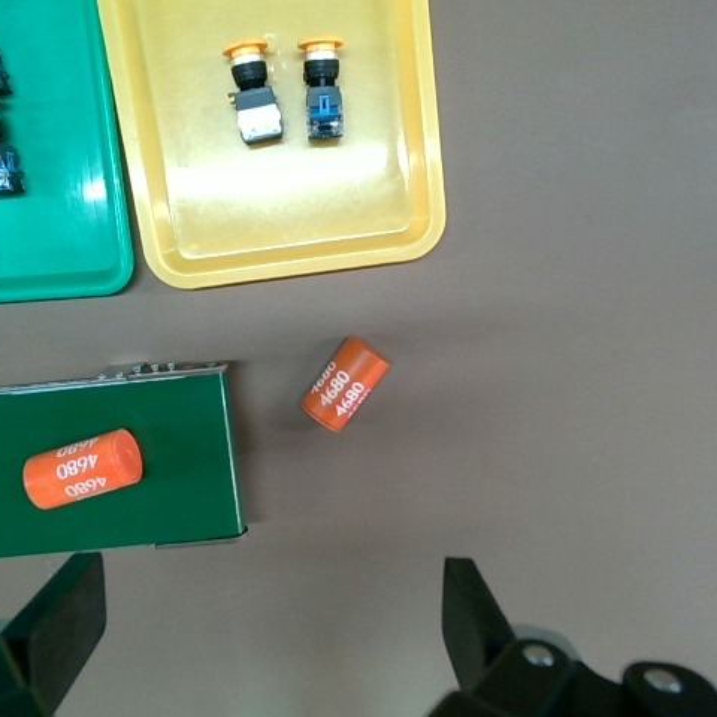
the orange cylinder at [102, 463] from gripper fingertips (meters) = 0.35
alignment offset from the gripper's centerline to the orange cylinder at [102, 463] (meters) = left by 0.16; down by 0.06
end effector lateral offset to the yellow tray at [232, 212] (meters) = left by 0.06
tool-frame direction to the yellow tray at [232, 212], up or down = up
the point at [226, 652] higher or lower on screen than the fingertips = lower
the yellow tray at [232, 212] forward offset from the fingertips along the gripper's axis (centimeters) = 38
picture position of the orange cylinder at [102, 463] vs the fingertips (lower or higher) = higher
